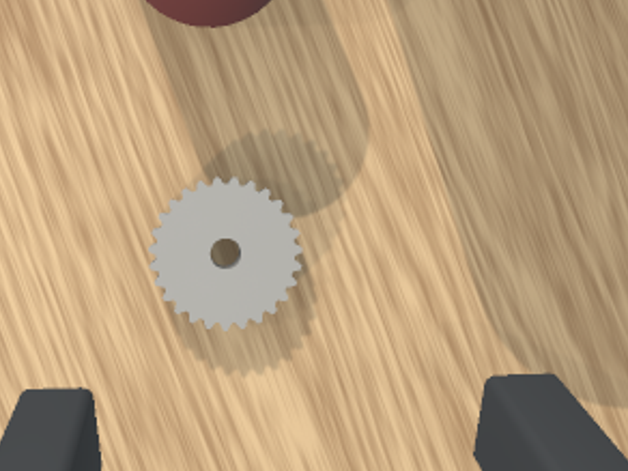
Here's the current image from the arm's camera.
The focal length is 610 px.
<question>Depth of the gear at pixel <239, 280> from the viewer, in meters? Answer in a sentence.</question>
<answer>The distance from the camera to the gear at pixel <239, 280> is 0.166 m.</answer>
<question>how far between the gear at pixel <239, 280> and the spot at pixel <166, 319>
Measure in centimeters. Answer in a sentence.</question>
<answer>The vector from the gear at pixel <239, 280> to the spot at pixel <166, 319> has a length of 2.6 cm.</answer>
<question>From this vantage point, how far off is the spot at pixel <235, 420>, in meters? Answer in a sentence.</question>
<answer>Looking through the camera, the spot at pixel <235, 420> is about 0.178 m away.</answer>
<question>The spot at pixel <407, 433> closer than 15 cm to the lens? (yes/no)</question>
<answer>no</answer>
